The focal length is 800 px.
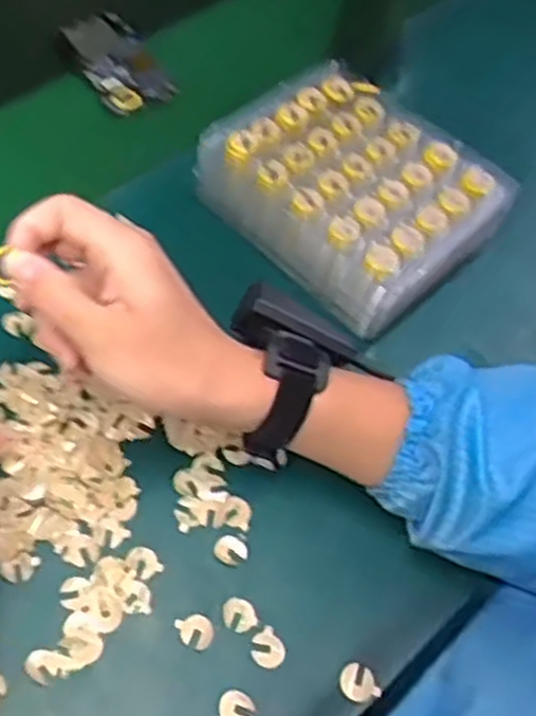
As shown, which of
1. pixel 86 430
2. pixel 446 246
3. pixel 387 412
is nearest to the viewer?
pixel 387 412

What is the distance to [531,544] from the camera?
439mm

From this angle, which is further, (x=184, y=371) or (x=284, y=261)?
(x=284, y=261)

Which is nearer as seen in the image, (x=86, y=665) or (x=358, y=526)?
(x=86, y=665)

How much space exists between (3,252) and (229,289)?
0.228m

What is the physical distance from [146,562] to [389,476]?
0.141 metres

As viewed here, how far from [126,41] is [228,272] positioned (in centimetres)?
25.1

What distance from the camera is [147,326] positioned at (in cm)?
38.8

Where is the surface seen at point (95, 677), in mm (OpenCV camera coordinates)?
(-90, 165, 414)

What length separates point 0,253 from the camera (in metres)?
0.390

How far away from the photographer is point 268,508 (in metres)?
0.475

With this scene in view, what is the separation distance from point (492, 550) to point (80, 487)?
0.226 m

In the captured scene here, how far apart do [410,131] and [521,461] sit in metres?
0.257

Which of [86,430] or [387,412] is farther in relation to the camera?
[86,430]

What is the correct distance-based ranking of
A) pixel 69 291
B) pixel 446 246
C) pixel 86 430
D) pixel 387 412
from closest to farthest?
1. pixel 69 291
2. pixel 387 412
3. pixel 86 430
4. pixel 446 246

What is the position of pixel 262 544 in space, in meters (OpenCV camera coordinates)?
(-0.004, 0.106, 0.465)

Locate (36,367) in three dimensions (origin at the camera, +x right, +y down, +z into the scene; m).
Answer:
(-0.147, 0.006, 0.492)

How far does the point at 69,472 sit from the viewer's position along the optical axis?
462mm

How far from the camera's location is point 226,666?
428mm

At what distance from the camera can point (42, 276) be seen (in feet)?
1.278

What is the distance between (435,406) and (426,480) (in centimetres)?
4.0

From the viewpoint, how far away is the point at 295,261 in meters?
0.537

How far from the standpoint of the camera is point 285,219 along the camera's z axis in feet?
1.719
